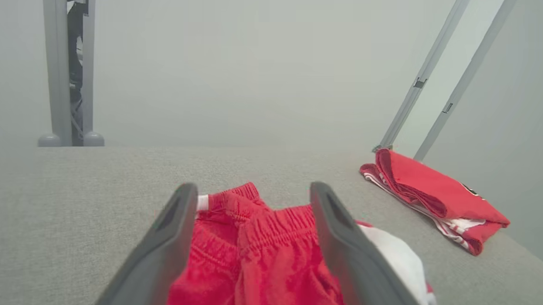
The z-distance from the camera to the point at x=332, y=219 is 8.5cm.
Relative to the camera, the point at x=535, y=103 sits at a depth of 74.4cm.
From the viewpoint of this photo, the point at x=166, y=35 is 57.3cm away.
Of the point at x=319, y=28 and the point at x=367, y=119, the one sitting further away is the point at x=367, y=119.
